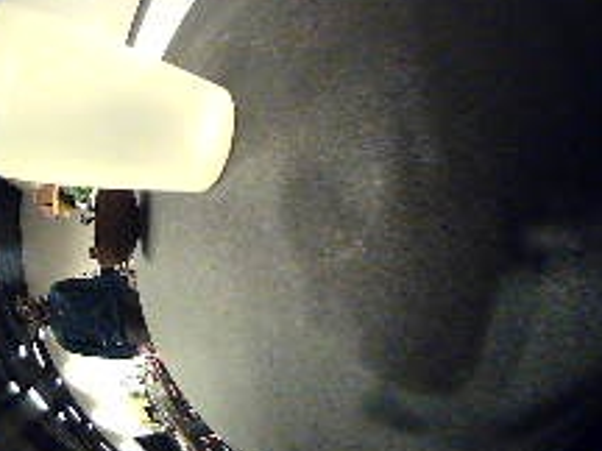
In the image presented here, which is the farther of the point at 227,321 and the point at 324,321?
the point at 227,321

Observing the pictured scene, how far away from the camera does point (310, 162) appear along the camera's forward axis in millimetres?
80

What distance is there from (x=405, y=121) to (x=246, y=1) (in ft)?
0.631

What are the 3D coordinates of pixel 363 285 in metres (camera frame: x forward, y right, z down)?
(0.071, 0.020, 0.021)

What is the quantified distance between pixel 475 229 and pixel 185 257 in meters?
0.202

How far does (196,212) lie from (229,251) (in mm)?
58

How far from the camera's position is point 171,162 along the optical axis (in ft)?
0.319

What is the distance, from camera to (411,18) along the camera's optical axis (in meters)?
0.043

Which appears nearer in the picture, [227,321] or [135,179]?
[135,179]

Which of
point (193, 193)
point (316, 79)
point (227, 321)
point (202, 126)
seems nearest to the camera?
point (316, 79)

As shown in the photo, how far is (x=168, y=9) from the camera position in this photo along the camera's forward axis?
0.325 metres

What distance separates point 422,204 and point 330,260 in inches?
1.48

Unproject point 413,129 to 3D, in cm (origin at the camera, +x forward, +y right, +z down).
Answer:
(5.3, 3.4, -2.7)

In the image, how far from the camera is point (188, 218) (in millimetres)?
172

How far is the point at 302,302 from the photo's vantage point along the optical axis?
8.9 cm

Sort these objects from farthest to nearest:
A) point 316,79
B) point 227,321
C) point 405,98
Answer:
point 227,321
point 316,79
point 405,98

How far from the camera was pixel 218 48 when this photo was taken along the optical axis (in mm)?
140

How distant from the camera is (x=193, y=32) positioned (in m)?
0.222

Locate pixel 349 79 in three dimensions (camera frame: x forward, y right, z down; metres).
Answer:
(0.064, 0.018, -0.054)

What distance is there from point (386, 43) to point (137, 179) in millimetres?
133

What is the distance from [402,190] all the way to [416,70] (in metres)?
0.039

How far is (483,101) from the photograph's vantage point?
0.122 ft
